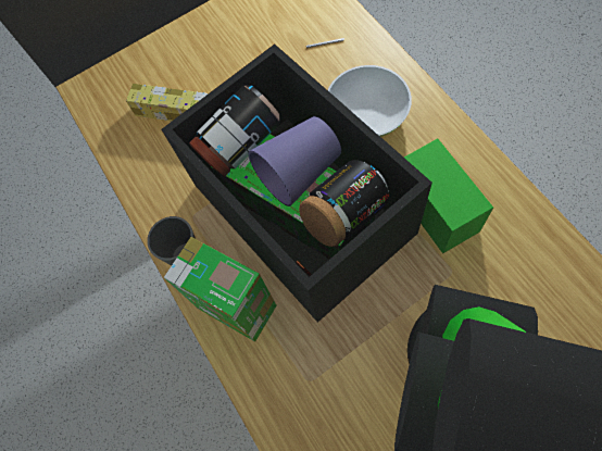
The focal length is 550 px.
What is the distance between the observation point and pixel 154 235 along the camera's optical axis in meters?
0.79

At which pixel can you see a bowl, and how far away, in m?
(374, 97), 0.918 m

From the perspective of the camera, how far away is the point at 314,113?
79.9 centimetres

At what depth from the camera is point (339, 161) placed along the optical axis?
0.85 m

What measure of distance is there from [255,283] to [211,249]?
0.07 metres

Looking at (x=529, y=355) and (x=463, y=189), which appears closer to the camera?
(x=529, y=355)

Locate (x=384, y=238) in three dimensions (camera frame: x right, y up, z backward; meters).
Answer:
(0.105, -0.017, -0.703)

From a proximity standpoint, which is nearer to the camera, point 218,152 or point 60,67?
point 218,152

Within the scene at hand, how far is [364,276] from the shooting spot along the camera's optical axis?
0.78m

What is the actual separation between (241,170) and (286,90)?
5.74 inches

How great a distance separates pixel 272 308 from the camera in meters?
0.78

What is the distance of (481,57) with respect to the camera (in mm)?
2041

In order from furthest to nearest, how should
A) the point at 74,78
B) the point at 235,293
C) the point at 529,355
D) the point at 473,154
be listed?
the point at 74,78 → the point at 473,154 → the point at 235,293 → the point at 529,355

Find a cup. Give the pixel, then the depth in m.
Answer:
(295, 159), 0.688 m

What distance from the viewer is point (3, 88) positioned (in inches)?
86.62

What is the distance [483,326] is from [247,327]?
17.18 inches

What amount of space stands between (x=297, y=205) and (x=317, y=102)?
14.5 cm

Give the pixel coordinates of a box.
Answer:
(222,288)

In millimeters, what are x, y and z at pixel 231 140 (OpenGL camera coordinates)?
(-91, 112, -725)

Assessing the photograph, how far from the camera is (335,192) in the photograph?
66.2 centimetres
